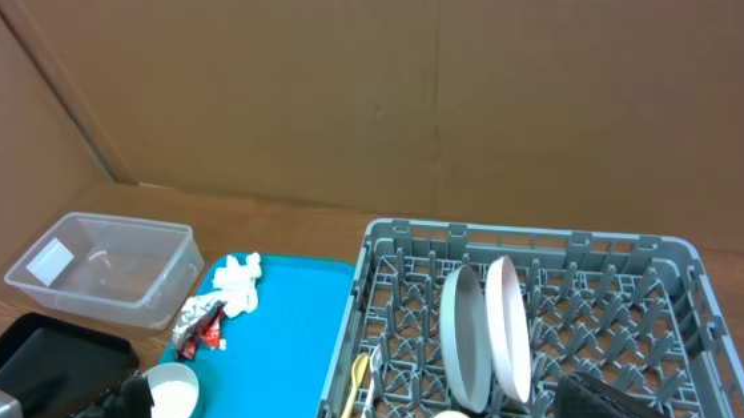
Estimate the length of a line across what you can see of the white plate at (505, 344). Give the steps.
True size ~ 16.4 cm
Edges: (500, 259), (515, 399)
Apparent size = sqrt((515 - 500)**2 + (399 - 259)**2) = 141 px
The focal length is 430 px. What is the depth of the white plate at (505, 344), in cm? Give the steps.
Depth = focal length * true size / apparent size = 430 * 16.4 / 141 = 50.0 cm
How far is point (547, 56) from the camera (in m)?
0.582
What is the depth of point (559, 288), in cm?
70.0
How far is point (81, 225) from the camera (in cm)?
89.9
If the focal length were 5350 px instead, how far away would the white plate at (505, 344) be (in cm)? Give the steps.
Depth = focal length * true size / apparent size = 5350 * 16.4 / 141 = 622.3 cm
